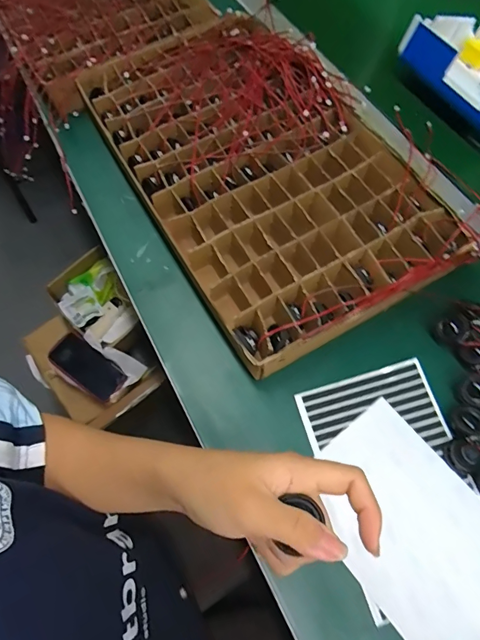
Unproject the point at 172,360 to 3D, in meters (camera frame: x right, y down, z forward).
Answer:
(-0.067, 0.040, 0.407)

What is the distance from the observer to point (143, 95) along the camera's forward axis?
50.6cm

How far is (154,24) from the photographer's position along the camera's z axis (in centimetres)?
56.0

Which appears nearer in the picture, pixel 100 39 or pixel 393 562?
pixel 393 562

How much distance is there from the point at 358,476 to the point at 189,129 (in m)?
0.414

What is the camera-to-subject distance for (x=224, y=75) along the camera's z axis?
506mm

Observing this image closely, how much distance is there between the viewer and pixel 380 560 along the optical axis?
1.085 feet

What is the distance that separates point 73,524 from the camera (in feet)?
0.893

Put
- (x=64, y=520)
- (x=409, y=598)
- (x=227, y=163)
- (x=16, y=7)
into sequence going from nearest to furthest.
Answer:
1. (x=64, y=520)
2. (x=409, y=598)
3. (x=227, y=163)
4. (x=16, y=7)

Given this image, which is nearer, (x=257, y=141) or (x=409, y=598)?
(x=409, y=598)

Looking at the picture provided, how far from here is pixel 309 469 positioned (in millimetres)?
241

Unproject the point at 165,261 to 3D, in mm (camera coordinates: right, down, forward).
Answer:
(-82, -64, 450)

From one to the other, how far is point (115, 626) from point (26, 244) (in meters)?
1.612

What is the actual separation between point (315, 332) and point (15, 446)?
25.4cm

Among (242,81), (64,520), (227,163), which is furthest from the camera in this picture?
(242,81)

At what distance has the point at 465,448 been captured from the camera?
0.349 metres

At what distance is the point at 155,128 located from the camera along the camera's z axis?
0.474 metres

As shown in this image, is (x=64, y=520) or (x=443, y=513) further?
(x=443, y=513)

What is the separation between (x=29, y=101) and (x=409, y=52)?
0.491 meters

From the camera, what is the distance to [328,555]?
0.717ft

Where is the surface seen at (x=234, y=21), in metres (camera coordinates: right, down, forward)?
(-0.008, -0.401, 0.553)

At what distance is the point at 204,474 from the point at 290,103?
1.406 ft

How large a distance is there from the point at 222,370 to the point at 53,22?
545 mm
